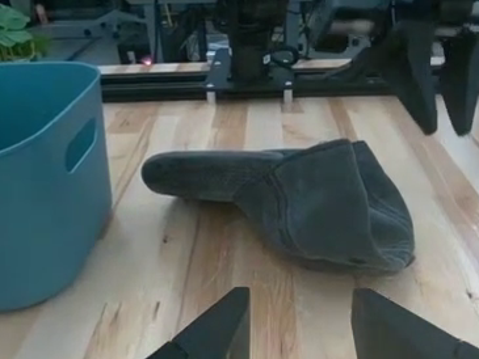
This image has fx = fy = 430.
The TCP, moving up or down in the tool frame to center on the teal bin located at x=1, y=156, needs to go 19 mm up.
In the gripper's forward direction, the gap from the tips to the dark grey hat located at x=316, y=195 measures 150 mm.
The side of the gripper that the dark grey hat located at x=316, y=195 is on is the right.
